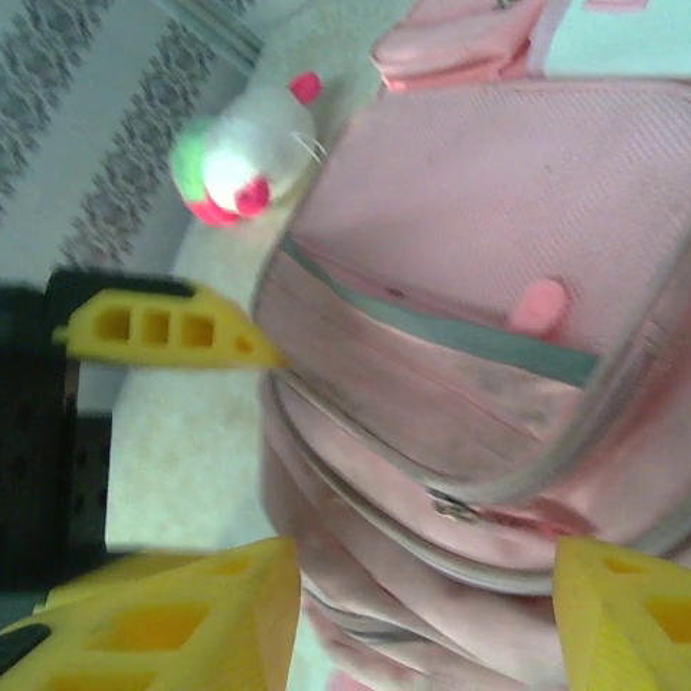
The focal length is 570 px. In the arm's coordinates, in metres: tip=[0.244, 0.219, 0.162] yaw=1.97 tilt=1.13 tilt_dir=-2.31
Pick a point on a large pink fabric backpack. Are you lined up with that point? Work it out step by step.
Large pink fabric backpack: at (565, 305)
Where the gripper would land if it went straight down: (595, 596)
Error right in the image ≈ 0.005 m (measured in the arm's xy plane; from this camera angle, the point appears left of the landing spot)
Error up in the image ≈ 0.078 m
Image right, in the arm's axes = (cos(yaw), sin(yaw)) = (cos(1.97), sin(1.97)) = (-0.389, 0.921)
Image up, in the arm's axes = (-sin(yaw), cos(yaw)) = (-0.921, -0.389)
Move = error right · image right + error up · image up = 0.005 · (-0.389, 0.921) + 0.078 · (-0.921, -0.389) = (-0.074, -0.026) m
Goal = tip + move = (0.244, 0.219) + (-0.074, -0.026) = (0.170, 0.193) m
Distance to move = √((-0.074)² + (-0.026)²) = 0.078 m
Lined up (within 0.02 m)? 0.078 ≥ 0.02, so no
